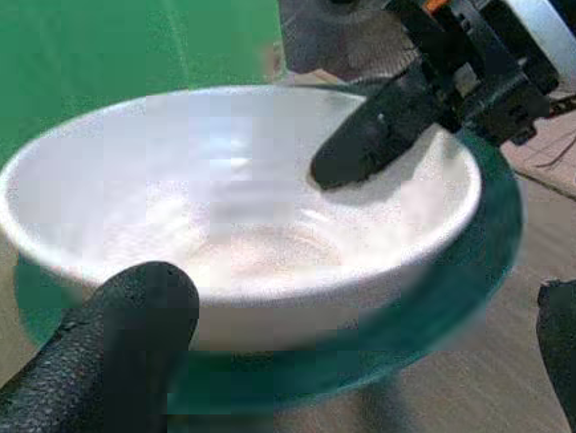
farther from camera: the spot at pixel (450,304) or the spot at pixel (297,282)?
Answer: The spot at pixel (450,304)
farther from camera: the spot at pixel (132,275) or the spot at pixel (497,283)?
Answer: The spot at pixel (497,283)
Quick check: how far is the spot at pixel (270,130) from the spot at pixel (450,304) in cm? Roughly is fine.
Answer: 13 centimeters
Estimate depth: the spot at pixel (137,189). (in cm) Roughly is fine.
Answer: 25 centimeters
How far off is the spot at pixel (270,130) from whoever took this picture in cm? Roughly is fine.
Answer: 27 centimeters
